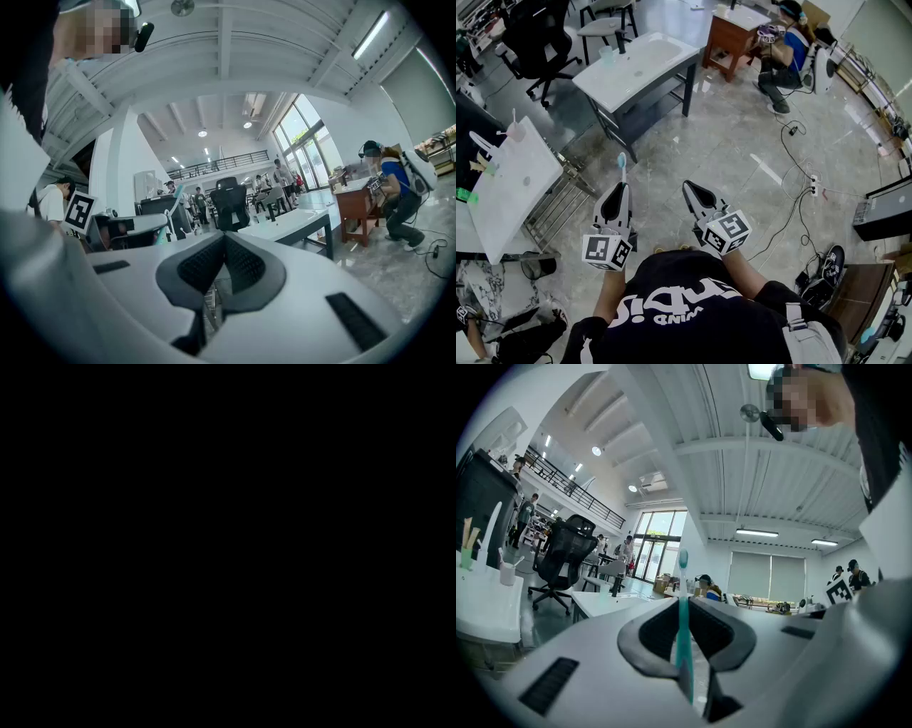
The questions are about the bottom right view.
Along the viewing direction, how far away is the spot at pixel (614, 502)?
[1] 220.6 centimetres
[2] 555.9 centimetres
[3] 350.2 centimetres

[2]

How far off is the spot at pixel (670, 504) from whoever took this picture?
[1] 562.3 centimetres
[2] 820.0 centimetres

[1]

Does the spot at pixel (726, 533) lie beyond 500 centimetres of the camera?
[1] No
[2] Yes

[1]

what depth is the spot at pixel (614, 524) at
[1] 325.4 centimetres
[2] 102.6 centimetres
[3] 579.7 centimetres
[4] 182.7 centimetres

[3]

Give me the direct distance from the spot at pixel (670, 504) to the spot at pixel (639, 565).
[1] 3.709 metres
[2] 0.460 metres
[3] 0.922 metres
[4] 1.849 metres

[1]

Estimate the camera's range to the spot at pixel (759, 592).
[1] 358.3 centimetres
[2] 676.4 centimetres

[1]

